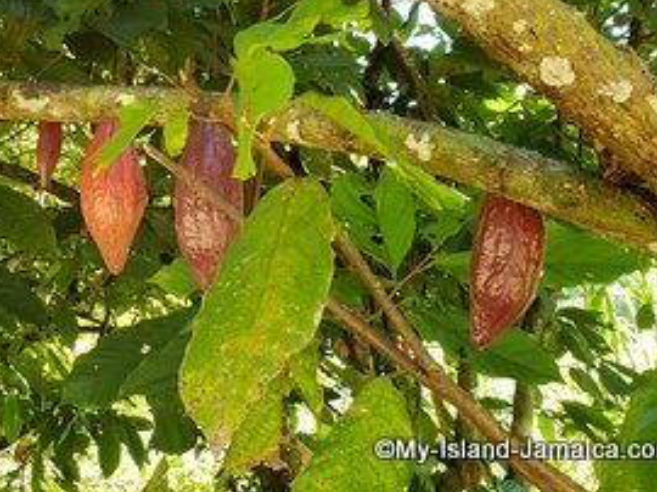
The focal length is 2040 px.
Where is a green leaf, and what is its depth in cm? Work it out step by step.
Location: (259, 308)
Endpoints: (205, 432), (315, 183)
Apparent size = √((315 - 205)² + (432 - 183)²) = 272 px
True size ≈ 24.4 cm
Depth = focal length × true size / apparent size = 2040 × 24.4 / 272 = 183.0 cm
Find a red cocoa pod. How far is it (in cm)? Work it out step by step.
Location: (203, 208)
Endpoints: (203, 286), (210, 123)
Apparent size = √((210 - 203)² + (286 - 123)²) = 163 px
True size ≈ 16.9 cm
Depth = focal length × true size / apparent size = 2040 × 16.9 / 163 = 211.5 cm
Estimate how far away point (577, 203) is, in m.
1.94
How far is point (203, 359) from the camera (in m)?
1.83
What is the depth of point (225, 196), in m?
2.10
